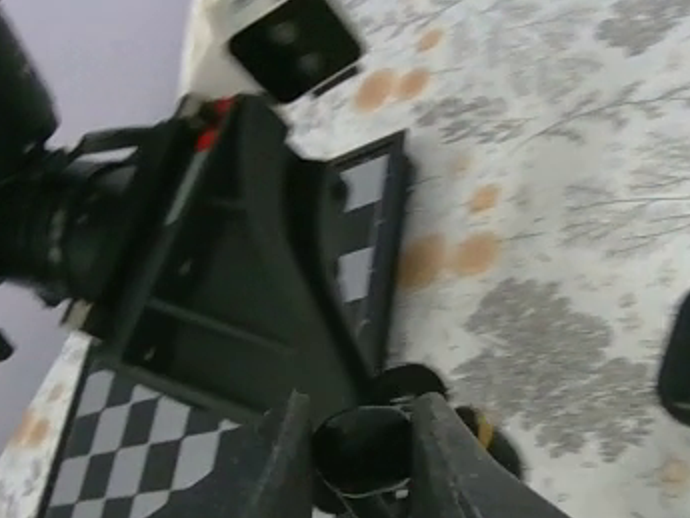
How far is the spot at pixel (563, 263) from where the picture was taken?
approximately 45.7 cm
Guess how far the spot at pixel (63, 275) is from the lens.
approximately 31.2 cm
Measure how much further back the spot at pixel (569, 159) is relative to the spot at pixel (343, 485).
approximately 34.8 cm
